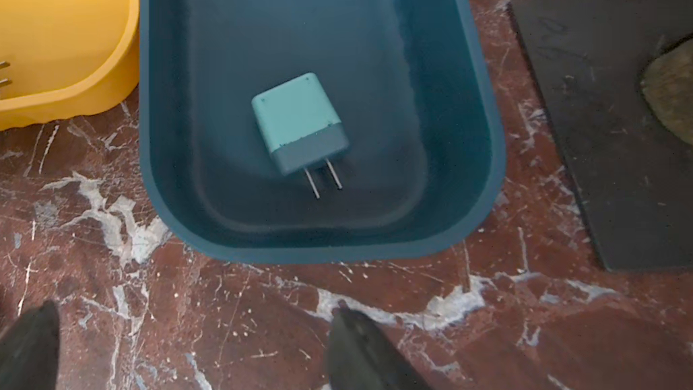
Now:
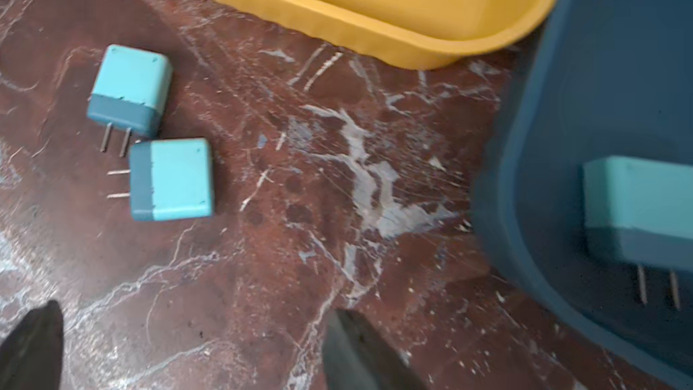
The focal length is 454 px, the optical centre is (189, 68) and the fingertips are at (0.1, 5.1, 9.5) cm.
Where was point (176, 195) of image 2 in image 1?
out of view
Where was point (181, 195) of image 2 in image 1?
out of view
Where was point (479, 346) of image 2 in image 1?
[242, 308]
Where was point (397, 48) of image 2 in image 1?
[73, 102]
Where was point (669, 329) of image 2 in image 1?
[354, 203]
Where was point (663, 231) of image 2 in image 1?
[301, 135]
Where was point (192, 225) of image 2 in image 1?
out of view
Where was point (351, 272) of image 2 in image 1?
[126, 311]
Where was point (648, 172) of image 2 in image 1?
[276, 96]
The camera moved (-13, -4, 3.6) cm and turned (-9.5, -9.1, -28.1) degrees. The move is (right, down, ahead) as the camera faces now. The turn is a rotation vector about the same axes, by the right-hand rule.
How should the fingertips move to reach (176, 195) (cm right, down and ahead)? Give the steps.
In image 1: out of view, so can't triangulate
Depth by eye: about 25.0 cm
Right of the camera: about -0.7 cm
Down from the camera: about 6.5 cm
From the fingertips = (right, down, depth) - fingertips = (-0.7, 6.5, 25.0) - (0.1, 5.1, 9.5) = (-0.8, 1.4, 15.5) cm
If I closed now, would that point be between the fingertips? no
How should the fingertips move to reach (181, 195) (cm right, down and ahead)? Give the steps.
In image 1: out of view, so can't triangulate
Depth by eye: about 25.0 cm
Right of the camera: about -0.4 cm
Down from the camera: about 6.5 cm
From the fingertips = (right, down, depth) - fingertips = (-0.4, 6.5, 25.0) - (0.1, 5.1, 9.5) = (-0.5, 1.4, 15.5) cm
If I closed now, would that point be between the fingertips? no
